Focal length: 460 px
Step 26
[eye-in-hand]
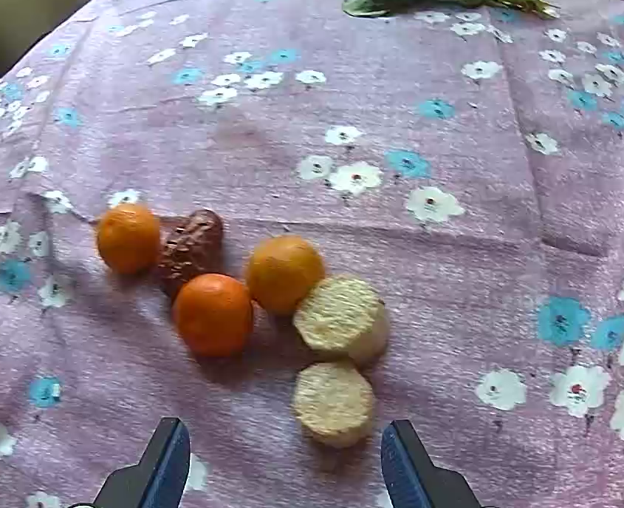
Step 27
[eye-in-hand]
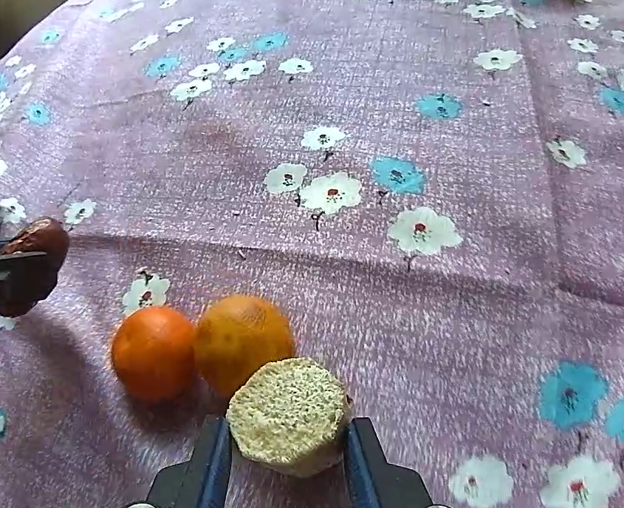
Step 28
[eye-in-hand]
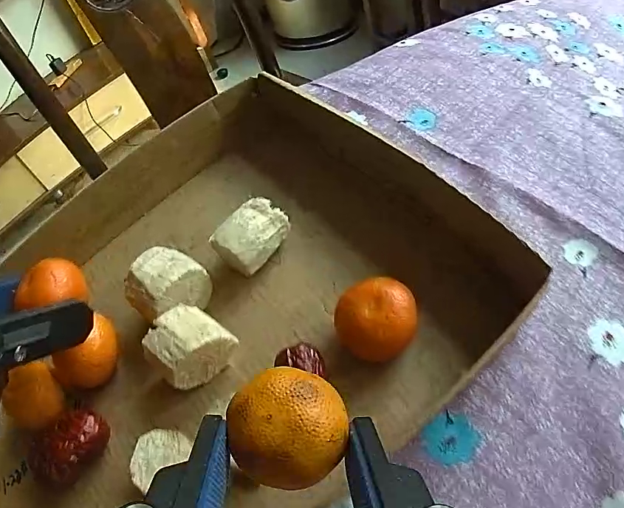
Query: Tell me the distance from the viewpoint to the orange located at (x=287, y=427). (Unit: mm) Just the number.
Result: 103
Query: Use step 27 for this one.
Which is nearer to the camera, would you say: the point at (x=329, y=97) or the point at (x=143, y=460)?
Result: point at (x=143, y=460)
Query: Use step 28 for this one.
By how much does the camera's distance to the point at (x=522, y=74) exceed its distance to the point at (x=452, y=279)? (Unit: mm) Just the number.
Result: 88
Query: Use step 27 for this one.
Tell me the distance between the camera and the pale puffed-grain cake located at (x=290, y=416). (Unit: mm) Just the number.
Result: 111
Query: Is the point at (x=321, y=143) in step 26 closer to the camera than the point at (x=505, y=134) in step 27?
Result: no
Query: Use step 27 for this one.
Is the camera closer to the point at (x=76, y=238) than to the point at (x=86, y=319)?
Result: no
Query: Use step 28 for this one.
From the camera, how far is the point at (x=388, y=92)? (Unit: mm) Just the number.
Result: 286
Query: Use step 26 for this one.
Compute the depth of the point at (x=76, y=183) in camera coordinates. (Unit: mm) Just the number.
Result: 272
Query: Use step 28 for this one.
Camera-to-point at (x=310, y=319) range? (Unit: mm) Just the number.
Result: 200
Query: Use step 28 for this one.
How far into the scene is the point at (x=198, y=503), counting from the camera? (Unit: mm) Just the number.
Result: 77
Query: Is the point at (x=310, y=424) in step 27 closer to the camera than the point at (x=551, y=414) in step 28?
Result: yes
